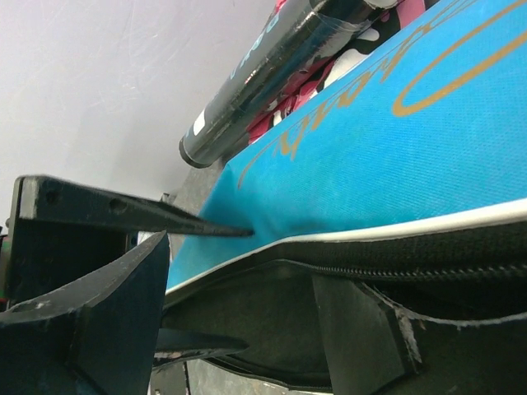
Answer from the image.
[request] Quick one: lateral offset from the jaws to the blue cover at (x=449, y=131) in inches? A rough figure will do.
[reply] 2 inches to the right
